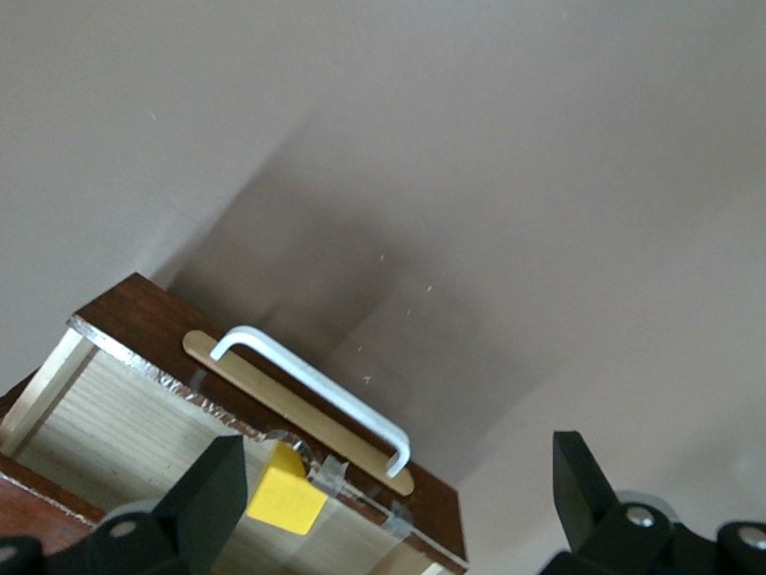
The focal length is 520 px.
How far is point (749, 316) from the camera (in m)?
0.528
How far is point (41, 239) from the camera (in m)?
0.485
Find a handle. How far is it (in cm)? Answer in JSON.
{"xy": [309, 379], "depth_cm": 37.0}
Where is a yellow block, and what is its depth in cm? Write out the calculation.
Position in the image: (285, 497)
Edges: (262, 478), (322, 506)
Size in the image = √((322 - 262)² + (506 - 478)²) = 66 px
True size ≈ 4.8 cm
Distance from the camera = focal length · true size / size in the image = 520 · 4.8 / 66 = 37.8 cm
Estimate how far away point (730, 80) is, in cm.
45.1
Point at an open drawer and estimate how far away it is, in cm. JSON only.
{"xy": [149, 433], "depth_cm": 41.2}
